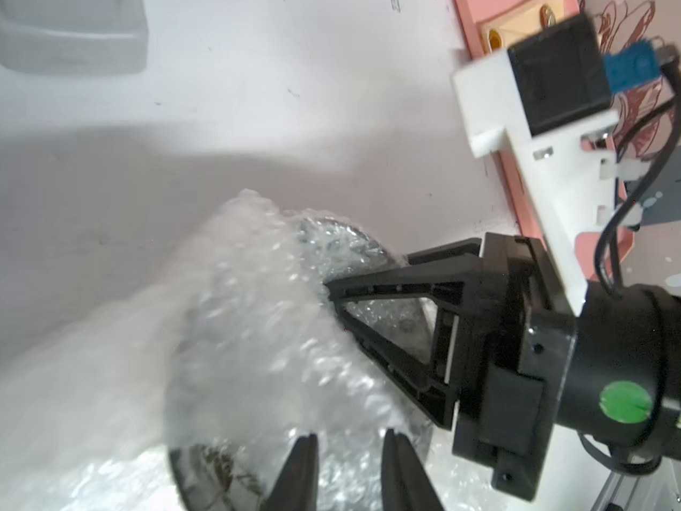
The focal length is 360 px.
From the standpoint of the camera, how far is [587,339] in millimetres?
125

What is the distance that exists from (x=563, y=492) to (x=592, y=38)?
37.5 centimetres

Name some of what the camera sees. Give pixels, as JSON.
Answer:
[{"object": "bowl", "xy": [220, 478]}]

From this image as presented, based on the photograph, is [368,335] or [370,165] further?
[370,165]

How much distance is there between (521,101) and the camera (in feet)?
0.38

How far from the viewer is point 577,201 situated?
124 mm

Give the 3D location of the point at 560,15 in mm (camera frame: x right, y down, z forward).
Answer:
(259, -264, 411)

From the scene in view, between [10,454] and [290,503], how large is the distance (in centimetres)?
11.9

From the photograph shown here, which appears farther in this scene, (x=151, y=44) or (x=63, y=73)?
(x=151, y=44)

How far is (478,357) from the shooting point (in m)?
0.13

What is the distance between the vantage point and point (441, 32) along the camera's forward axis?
0.975 ft

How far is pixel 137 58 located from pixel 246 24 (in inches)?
2.66

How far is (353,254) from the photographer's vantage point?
16.1 cm

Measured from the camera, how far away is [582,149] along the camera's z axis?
0.403ft

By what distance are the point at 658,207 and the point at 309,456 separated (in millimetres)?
569

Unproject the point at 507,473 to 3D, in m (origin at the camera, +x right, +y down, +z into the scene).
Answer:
(0.056, 0.068, 0.121)

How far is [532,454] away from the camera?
0.376ft

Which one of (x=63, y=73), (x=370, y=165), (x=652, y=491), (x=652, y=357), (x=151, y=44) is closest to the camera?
(x=652, y=357)
